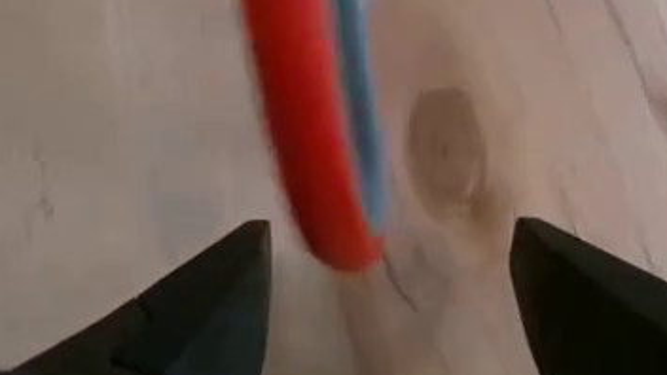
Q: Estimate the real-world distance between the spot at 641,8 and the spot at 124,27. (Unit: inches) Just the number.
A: 4.6
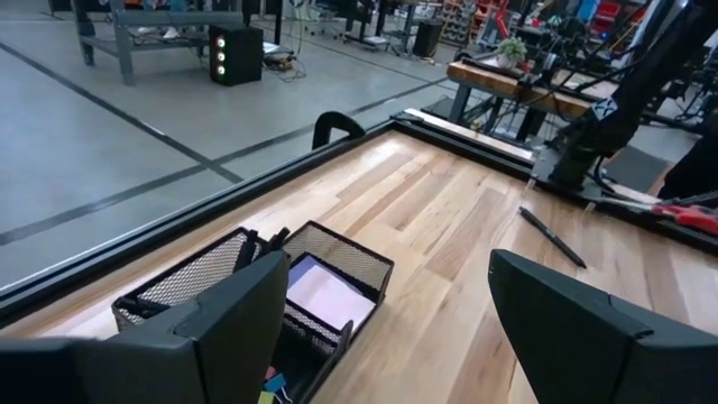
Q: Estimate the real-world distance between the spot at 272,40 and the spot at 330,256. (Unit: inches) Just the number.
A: 195.5
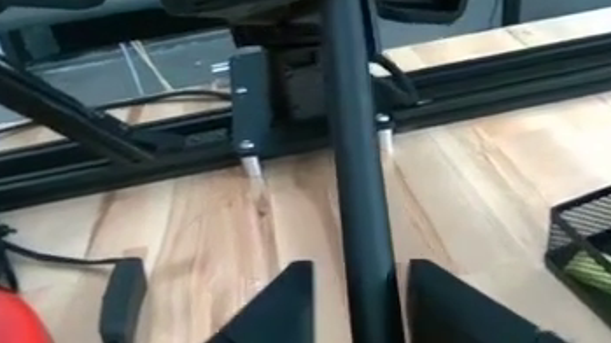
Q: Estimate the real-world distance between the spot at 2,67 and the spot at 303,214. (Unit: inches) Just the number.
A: 9.4
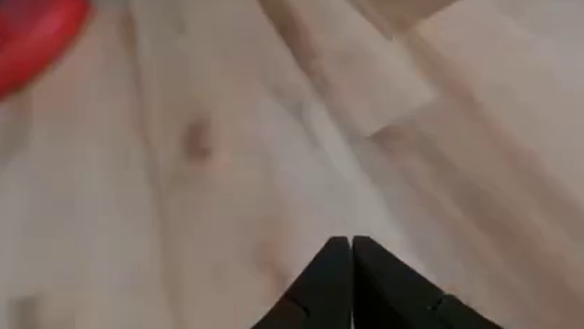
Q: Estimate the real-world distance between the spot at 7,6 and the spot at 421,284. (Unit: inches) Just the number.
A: 18.4
